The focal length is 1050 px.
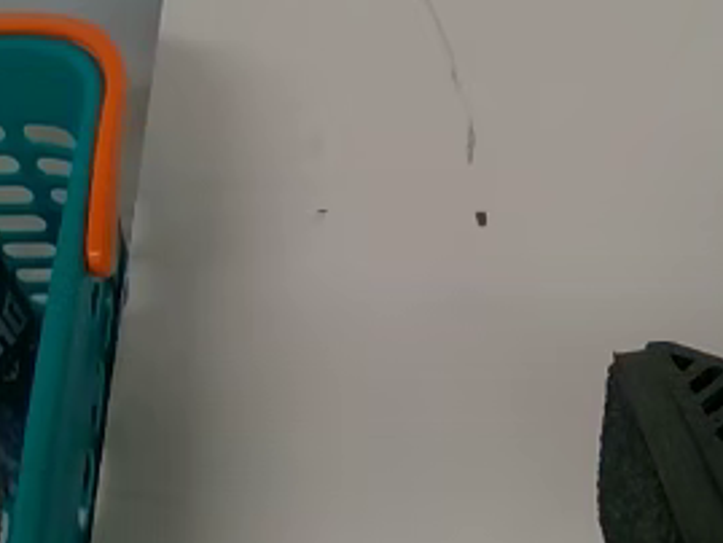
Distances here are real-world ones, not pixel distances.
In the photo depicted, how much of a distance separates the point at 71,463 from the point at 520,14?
0.265m

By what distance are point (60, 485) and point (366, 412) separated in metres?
0.110

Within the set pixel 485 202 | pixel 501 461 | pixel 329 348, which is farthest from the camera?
pixel 485 202

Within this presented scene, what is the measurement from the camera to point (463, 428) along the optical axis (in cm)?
34.1

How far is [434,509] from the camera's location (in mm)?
327

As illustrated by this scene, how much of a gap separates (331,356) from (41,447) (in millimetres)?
118

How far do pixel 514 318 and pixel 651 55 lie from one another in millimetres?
135

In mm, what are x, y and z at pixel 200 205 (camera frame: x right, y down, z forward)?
(-60, -25, 396)

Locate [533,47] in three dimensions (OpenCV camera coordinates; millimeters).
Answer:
(70, -91, 427)

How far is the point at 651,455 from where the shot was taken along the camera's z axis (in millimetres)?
100

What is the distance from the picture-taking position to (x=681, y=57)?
0.420 meters

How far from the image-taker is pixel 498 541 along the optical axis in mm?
321

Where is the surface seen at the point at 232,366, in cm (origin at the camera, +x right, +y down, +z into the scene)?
(-4.4, 3.3, 35.8)

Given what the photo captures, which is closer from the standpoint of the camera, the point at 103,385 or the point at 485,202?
the point at 103,385

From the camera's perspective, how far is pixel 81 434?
300 mm

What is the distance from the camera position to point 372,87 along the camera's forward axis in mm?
421

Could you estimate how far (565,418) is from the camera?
341 mm

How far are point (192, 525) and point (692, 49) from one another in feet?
0.880

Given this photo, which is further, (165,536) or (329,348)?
(329,348)

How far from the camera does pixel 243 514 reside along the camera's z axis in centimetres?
33.1

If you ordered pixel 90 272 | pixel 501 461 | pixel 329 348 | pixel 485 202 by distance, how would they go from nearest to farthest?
pixel 90 272
pixel 501 461
pixel 329 348
pixel 485 202

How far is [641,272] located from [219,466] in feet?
0.525
